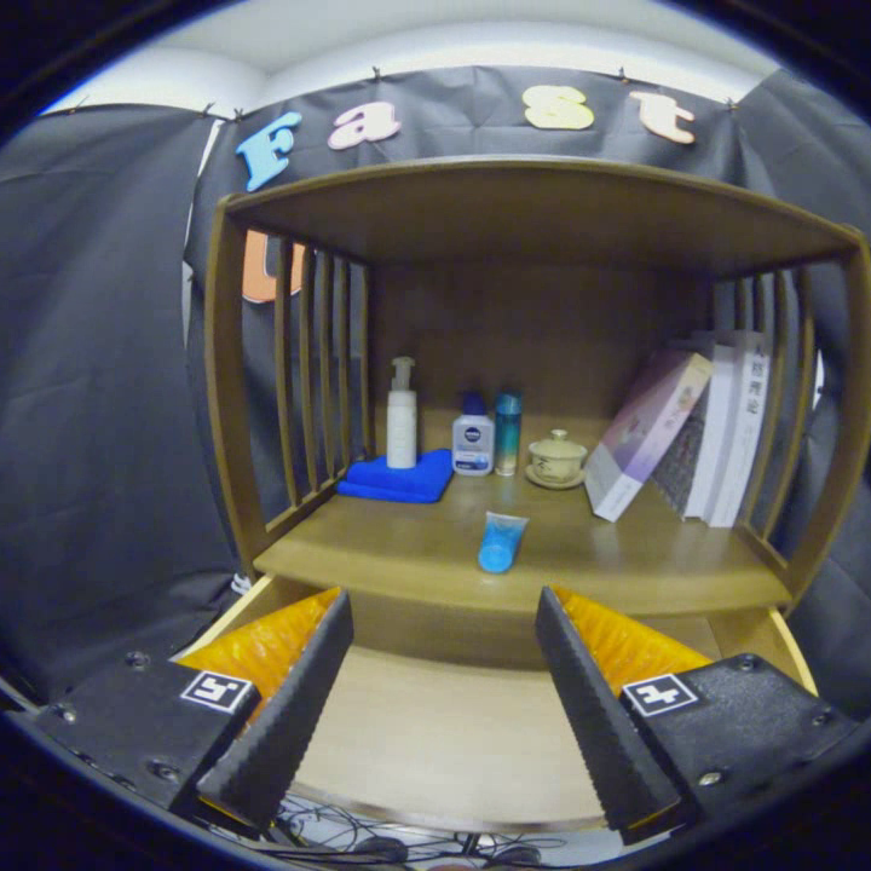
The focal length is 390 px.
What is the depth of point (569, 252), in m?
0.435
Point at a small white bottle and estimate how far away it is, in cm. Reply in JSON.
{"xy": [403, 401], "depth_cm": 56.3}
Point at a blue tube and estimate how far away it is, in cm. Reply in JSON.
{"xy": [506, 530], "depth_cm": 36.7}
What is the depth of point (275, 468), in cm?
109.9
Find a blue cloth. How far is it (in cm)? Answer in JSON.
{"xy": [376, 482], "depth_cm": 50.2}
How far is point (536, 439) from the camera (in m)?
0.586
